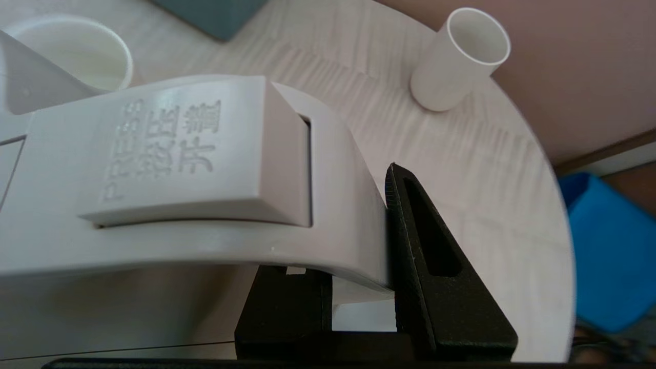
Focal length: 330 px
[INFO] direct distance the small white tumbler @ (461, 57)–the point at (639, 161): 54cm.
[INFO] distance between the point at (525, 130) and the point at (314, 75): 30cm.
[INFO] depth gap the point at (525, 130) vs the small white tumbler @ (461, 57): 11cm.
